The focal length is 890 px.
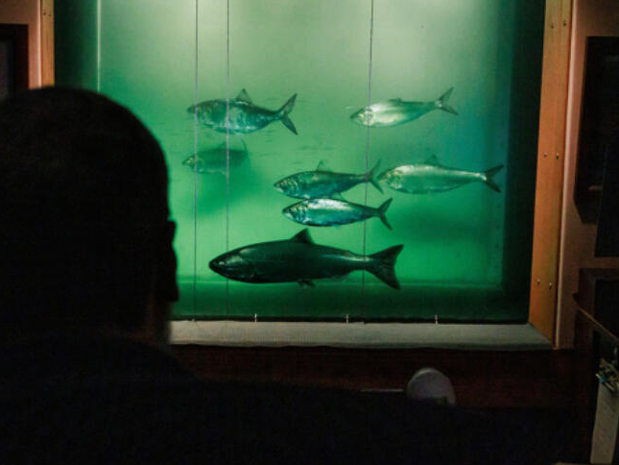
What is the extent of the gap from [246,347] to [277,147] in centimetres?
87

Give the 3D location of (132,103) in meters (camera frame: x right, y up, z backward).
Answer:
(-0.73, 0.53, -3.69)

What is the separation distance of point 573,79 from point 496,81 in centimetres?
37

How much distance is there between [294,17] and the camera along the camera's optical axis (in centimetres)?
372

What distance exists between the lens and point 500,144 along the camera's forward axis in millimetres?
3793

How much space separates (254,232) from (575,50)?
1.46m

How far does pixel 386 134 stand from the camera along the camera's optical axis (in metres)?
3.78

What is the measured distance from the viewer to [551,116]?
145 inches

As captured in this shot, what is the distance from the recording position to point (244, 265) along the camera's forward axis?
3549mm

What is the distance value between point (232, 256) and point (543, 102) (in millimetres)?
1440

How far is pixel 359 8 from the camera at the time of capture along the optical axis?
3.74m

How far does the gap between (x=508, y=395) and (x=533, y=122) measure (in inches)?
45.3

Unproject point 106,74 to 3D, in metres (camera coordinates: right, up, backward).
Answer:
(-0.85, 0.66, -3.71)

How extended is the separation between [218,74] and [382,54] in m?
0.69

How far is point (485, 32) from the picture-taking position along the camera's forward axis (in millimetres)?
3775

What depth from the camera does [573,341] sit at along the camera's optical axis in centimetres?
351

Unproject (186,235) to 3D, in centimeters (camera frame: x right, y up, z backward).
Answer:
(-52, -1, -373)

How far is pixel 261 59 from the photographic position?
3723mm
